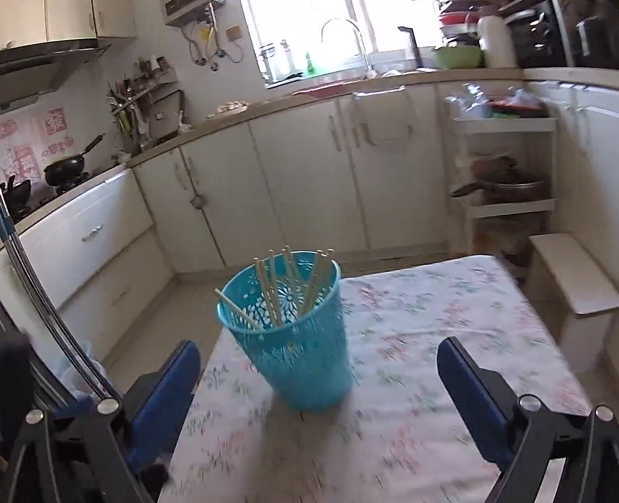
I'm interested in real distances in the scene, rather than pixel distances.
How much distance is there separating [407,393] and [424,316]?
0.439 feet

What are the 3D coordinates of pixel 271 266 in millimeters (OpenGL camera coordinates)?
(-44, -18, -348)

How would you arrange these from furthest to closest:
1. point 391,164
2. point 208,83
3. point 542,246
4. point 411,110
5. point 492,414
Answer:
point 208,83 > point 391,164 > point 411,110 > point 542,246 > point 492,414

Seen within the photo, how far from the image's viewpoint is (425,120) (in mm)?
967

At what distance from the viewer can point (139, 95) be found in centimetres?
148.3

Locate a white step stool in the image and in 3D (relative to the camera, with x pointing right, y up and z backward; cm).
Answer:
[573,285], at (66.3, -7.9, -53.3)

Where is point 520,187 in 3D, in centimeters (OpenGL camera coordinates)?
(65.0, 20.4, -75.0)

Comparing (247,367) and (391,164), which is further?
(391,164)

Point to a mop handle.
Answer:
(11, 226)

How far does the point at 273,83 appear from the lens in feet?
4.976

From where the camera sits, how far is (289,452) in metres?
0.278

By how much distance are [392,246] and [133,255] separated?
124.2 centimetres

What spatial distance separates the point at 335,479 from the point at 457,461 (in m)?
0.124

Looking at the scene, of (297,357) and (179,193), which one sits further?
(179,193)

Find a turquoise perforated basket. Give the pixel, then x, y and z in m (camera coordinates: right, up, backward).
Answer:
(292, 331), at (-0.014, -0.068, -0.248)

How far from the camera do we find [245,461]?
0.275 metres

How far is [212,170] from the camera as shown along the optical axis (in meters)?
1.251

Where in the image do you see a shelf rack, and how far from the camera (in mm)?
(505, 168), 850 mm

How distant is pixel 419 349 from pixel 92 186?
4.600 ft

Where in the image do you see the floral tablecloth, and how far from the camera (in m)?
(393, 446), 0.255 m

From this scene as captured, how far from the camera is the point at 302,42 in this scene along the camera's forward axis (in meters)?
1.375

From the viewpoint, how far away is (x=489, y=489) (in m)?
0.172
